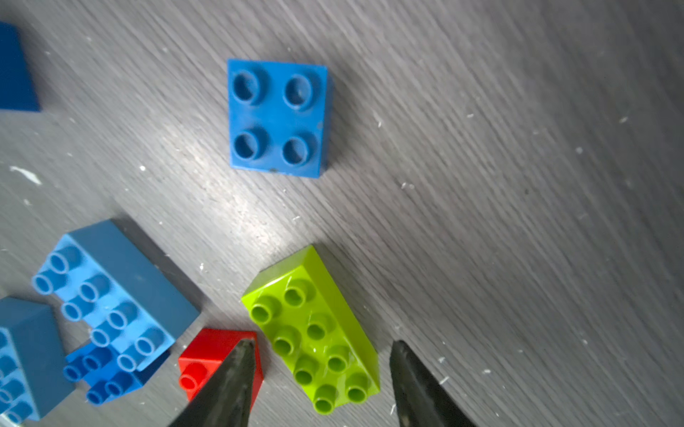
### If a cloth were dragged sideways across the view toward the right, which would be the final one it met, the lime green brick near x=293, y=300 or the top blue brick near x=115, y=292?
The lime green brick.

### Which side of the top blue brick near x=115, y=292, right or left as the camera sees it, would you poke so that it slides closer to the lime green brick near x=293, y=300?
Left.

